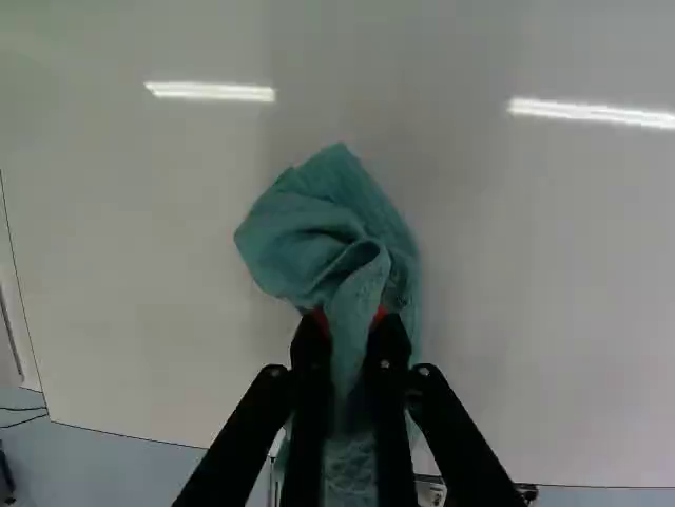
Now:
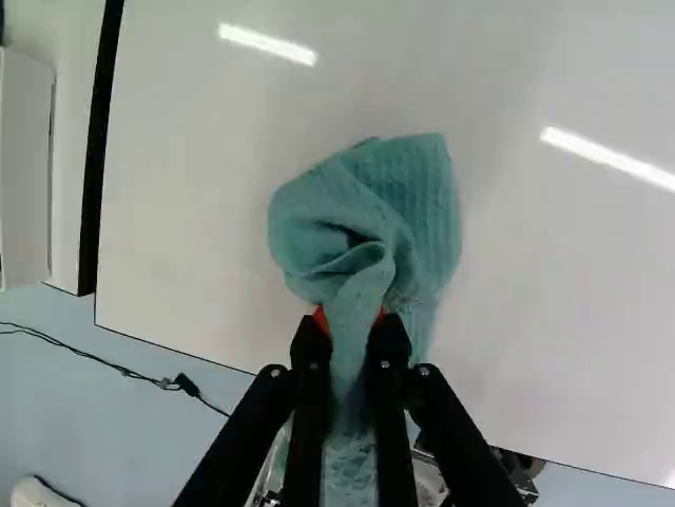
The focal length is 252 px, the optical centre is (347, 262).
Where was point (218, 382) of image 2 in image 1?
hidden
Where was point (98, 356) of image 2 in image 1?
hidden
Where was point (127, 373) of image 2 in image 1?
hidden
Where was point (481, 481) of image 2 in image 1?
on the gripper
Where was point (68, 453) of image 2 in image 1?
out of view
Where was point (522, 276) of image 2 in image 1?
hidden
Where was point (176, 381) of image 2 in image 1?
hidden
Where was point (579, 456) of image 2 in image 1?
hidden
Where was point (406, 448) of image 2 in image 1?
on the gripper
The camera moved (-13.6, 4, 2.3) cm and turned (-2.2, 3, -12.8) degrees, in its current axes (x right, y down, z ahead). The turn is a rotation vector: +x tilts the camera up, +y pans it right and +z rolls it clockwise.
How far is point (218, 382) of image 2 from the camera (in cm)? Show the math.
Same point in image 1: hidden, so can't triangulate
Estimated depth ~ 118.5 cm
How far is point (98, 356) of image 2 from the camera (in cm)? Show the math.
Same point in image 1: hidden, so can't triangulate
Estimated depth ~ 121.9 cm
